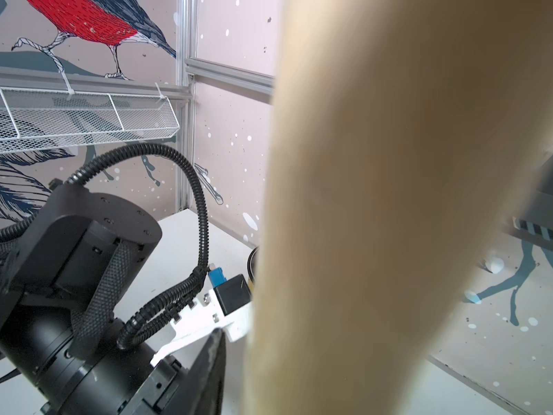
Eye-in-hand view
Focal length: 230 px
Which one is farther, camera-wise: the surface at (242, 120) or the surface at (115, 335)?

the surface at (242, 120)

distance from camera to the surface at (8, 168)? [centimetres] Roughly is fine. Don't use digits.

forty-two centimetres

which one closer to camera, the surface at (182, 92) or the surface at (5, 96)?

the surface at (5, 96)

Estimate depth: the surface at (116, 91). [centimetres] Roughly is fine. Don't use digits.

forty-eight centimetres

How far away does the surface at (265, 97) sit from the point where this was shot? [centimetres] Roughly is fine. Don't use digits.

fifty-eight centimetres

